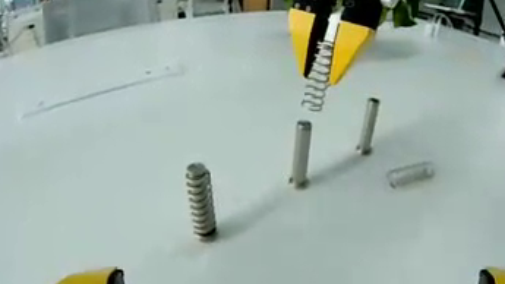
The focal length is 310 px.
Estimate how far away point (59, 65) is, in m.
0.553
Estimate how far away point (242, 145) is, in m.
0.316
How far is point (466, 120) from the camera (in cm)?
41.6
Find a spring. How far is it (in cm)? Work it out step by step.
Pixel: (318, 79)
Edge pixels: (311, 110), (328, 41)
Size in the image = √((328 - 311)² + (110 - 41)²) = 71 px
Actual size ≈ 5.2 cm
Distance from the camera = focal length · actual size / size in the image = 310 · 5.2 / 71 = 22.7 cm
